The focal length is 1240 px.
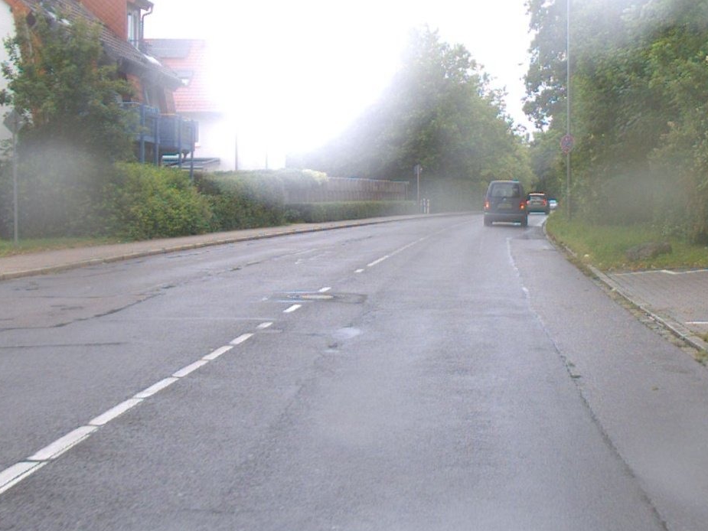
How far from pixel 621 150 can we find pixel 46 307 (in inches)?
744

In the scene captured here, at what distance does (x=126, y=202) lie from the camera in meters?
35.1

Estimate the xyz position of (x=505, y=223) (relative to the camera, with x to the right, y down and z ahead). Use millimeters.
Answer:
(6190, -1618, 50375)

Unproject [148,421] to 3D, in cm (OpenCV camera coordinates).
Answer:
(-131, 95, 822)

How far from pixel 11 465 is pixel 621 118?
3068 cm

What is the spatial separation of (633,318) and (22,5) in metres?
27.6

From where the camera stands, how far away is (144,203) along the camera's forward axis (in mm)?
36100

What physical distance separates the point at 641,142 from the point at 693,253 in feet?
30.7

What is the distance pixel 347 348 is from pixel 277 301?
4.51 metres

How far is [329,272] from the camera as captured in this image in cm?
2184

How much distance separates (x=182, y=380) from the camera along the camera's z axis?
9834mm

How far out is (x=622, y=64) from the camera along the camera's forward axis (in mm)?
35176

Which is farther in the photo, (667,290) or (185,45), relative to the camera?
(185,45)

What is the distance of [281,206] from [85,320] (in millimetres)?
35612

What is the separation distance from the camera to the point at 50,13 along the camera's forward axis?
39.8 m

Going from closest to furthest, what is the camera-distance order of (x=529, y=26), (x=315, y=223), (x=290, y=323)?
(x=290, y=323) < (x=315, y=223) < (x=529, y=26)

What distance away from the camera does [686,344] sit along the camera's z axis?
12.2 meters

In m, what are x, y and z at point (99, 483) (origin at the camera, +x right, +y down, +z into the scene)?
(-1.30, 1.06, 6.65)

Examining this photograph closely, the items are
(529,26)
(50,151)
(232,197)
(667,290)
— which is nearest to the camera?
(667,290)

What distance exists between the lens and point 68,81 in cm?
3347

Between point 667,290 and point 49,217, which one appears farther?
point 49,217

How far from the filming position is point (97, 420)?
815cm

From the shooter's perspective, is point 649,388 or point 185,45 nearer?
point 649,388
